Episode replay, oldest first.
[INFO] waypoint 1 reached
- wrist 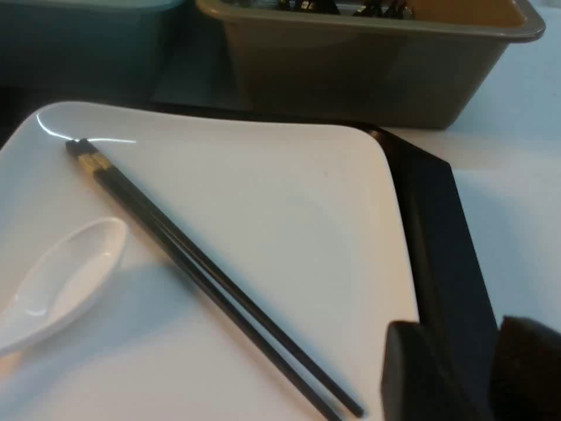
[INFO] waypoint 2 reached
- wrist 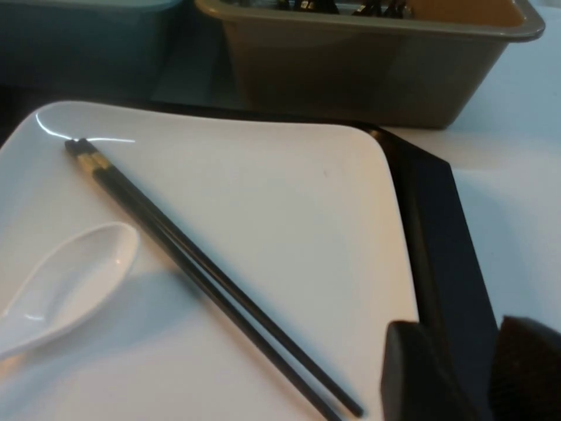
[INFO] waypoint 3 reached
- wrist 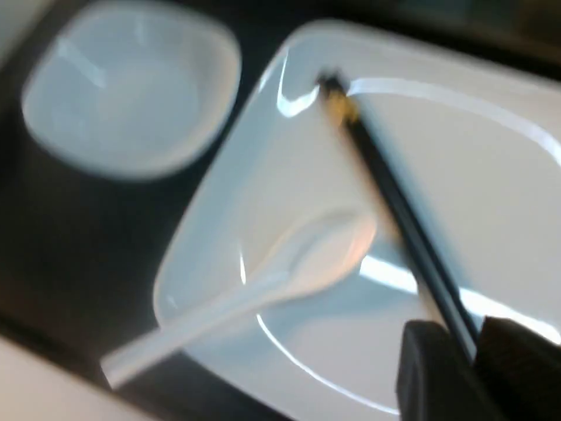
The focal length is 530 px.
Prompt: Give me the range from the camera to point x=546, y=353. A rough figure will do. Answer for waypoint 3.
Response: about 10 cm

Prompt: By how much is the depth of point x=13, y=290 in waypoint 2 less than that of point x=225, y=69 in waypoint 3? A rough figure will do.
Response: 6 cm

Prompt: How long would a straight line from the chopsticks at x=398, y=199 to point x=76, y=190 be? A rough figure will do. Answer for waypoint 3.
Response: about 20 cm

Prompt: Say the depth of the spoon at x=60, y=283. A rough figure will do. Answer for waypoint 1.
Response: about 27 cm

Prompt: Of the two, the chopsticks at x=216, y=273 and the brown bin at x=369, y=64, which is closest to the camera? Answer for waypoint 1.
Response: the chopsticks

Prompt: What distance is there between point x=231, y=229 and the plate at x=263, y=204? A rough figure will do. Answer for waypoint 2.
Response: about 3 cm

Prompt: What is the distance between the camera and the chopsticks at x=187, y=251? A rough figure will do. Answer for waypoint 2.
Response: about 31 cm

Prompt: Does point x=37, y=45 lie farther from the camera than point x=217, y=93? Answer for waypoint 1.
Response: no

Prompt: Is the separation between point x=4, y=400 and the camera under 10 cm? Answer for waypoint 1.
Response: no

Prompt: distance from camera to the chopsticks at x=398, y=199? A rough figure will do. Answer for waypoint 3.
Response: about 31 cm

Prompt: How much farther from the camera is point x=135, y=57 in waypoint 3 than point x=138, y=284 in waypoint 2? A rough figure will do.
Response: 6 cm

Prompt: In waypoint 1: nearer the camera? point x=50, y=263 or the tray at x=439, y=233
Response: point x=50, y=263

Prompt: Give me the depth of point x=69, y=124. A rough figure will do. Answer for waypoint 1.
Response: about 37 cm

